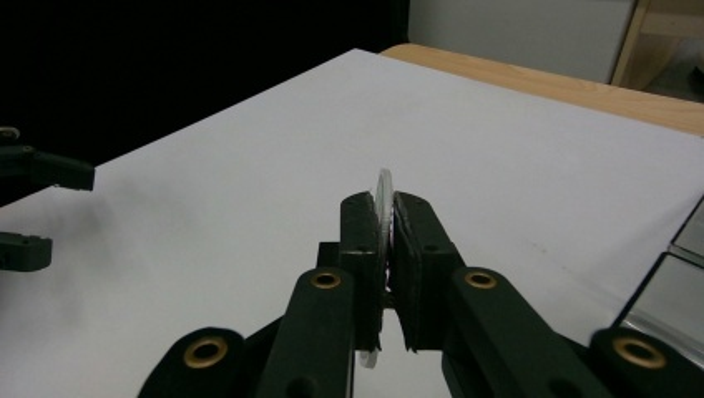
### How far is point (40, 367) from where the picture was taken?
8.3 inches

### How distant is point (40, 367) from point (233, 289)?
4.6 inches

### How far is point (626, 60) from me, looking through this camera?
44.2 inches

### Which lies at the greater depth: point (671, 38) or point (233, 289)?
Point (671, 38)

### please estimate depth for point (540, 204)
9.7 inches

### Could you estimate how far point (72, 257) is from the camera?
11.0 inches

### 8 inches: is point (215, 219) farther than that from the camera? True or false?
True

